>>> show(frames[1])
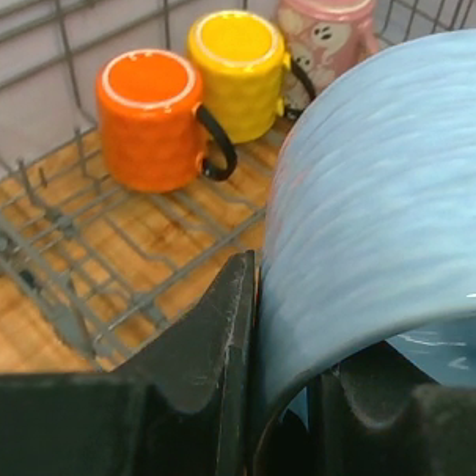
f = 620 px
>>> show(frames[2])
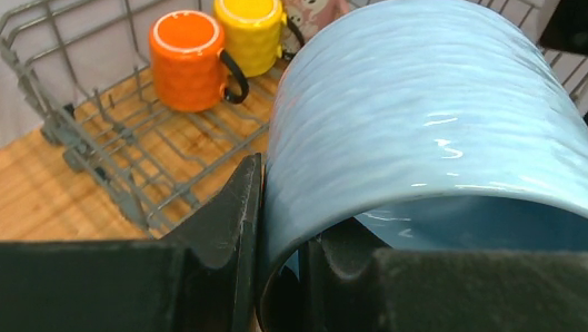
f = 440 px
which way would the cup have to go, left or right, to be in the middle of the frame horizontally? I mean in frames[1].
right

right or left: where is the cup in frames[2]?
left

